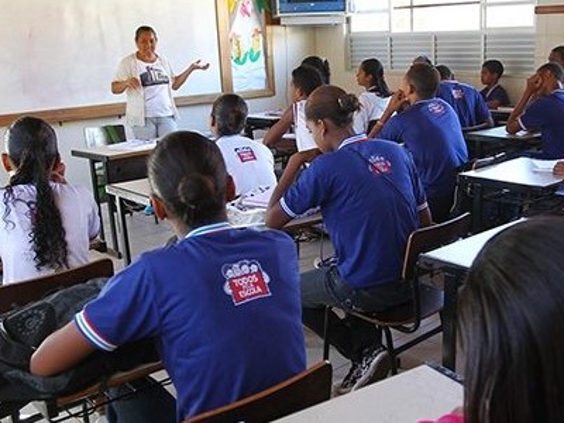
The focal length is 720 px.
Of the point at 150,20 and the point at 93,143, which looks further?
the point at 150,20

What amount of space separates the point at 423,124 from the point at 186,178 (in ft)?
8.35

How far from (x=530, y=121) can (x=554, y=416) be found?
4361mm

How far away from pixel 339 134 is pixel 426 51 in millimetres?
5562

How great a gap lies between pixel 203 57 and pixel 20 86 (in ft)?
6.66

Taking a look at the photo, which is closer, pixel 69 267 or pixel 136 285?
pixel 136 285

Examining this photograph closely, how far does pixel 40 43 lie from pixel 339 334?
197 inches

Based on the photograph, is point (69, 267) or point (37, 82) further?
point (37, 82)

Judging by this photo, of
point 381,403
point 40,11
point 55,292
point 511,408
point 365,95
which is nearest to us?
point 511,408

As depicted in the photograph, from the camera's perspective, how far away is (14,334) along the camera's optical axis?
5.54ft

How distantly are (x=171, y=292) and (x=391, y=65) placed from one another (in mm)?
7308

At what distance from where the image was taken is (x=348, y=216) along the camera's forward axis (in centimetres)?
267

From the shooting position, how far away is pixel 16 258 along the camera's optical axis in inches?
95.8

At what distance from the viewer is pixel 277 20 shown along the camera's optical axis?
8525 mm

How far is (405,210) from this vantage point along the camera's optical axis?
2708 millimetres

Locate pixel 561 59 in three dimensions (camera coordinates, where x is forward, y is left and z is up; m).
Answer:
(6.32, -2.50, 1.35)

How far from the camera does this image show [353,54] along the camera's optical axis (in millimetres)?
8877

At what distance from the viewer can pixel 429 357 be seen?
127 inches

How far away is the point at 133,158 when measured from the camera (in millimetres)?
4933

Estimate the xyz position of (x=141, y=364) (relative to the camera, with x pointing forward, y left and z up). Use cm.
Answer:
(176, 34, -37)

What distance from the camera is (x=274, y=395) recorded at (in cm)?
145

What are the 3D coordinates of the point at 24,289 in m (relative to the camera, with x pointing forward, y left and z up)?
(2.13, 0.75, -0.23)

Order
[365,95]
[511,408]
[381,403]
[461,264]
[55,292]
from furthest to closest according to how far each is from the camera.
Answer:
[365,95], [461,264], [55,292], [381,403], [511,408]
